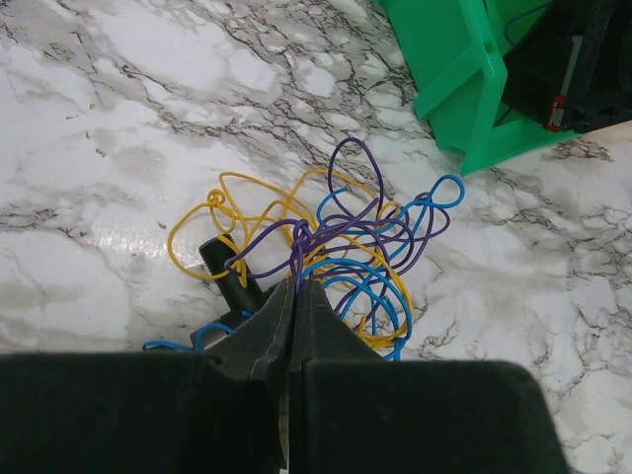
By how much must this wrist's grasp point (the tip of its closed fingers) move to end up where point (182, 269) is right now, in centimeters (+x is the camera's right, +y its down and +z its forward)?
(-7.2, -0.3, 7.2)

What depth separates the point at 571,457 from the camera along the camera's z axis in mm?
270

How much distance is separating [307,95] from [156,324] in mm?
172

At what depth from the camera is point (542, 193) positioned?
11.71 inches

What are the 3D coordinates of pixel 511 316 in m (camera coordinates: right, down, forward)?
(0.137, 0.053, 0.274)

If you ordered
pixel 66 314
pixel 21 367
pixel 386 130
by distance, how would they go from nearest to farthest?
pixel 21 367 < pixel 66 314 < pixel 386 130

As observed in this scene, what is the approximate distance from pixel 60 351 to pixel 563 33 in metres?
0.32

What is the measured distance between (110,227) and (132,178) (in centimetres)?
3.1

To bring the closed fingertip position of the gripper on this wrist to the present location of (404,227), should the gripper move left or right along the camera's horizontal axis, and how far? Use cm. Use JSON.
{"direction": "right", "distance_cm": 6.1}

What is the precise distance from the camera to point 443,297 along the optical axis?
26.3cm

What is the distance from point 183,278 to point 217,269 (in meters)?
0.03

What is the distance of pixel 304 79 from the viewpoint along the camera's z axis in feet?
0.85

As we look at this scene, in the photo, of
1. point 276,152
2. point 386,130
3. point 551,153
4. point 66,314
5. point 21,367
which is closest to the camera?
point 21,367

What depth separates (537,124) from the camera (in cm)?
25.5

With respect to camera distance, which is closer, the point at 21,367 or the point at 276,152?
the point at 21,367

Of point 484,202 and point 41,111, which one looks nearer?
point 41,111

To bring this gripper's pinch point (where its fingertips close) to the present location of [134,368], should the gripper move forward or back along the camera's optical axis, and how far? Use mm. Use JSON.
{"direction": "back", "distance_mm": 117}

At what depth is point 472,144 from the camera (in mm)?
237

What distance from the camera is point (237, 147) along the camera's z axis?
0.24 m

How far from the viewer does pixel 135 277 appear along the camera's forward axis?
0.22 m

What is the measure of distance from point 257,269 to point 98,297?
8.8 centimetres

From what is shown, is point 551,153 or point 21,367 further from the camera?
point 551,153

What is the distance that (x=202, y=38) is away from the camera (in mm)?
246

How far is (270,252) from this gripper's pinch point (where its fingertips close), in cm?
9.2

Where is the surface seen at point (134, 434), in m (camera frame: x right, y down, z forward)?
(-0.014, 0.015, 0.029)

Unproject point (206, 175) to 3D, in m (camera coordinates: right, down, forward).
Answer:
(-0.068, -0.040, 0.234)

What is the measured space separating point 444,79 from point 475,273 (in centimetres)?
13.1
